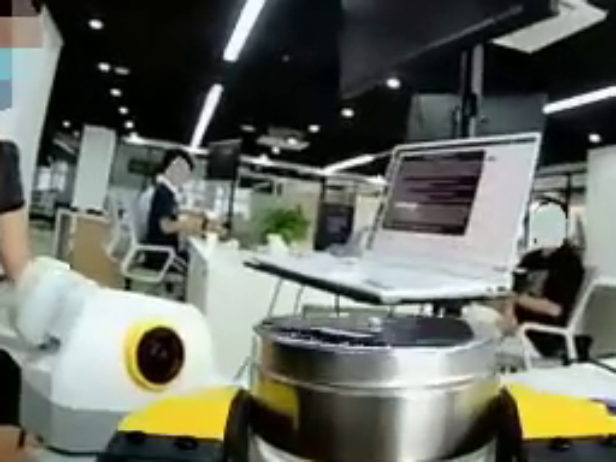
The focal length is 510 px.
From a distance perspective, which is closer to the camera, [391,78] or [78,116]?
[391,78]

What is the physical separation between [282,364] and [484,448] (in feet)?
0.152

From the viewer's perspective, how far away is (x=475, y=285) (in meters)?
0.680

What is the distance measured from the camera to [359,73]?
1.023 meters

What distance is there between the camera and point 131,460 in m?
0.077

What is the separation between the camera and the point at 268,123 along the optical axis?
21.247 feet

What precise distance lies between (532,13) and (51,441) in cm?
68.9

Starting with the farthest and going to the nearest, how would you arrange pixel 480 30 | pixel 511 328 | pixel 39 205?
1. pixel 39 205
2. pixel 511 328
3. pixel 480 30

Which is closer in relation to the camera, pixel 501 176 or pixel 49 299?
pixel 49 299

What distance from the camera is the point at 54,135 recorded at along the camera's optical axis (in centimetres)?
602.1

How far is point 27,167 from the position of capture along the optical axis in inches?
184.04

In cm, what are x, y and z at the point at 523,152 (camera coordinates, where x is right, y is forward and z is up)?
(33.3, 73.2, 11.7)

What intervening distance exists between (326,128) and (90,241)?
3.143m

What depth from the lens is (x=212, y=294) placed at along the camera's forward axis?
2019 mm

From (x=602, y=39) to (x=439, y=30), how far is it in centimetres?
390.9

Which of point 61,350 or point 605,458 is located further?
point 61,350

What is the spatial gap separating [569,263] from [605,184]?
3613mm

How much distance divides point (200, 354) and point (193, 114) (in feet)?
21.920

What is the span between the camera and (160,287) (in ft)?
12.110

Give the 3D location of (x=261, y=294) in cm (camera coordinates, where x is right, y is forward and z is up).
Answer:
(-19.3, 205.8, -26.1)

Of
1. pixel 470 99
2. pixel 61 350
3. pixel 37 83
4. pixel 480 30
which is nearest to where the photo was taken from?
pixel 61 350

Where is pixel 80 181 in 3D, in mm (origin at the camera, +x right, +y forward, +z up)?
(-2994, 6177, 560)

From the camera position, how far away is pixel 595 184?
519.3cm
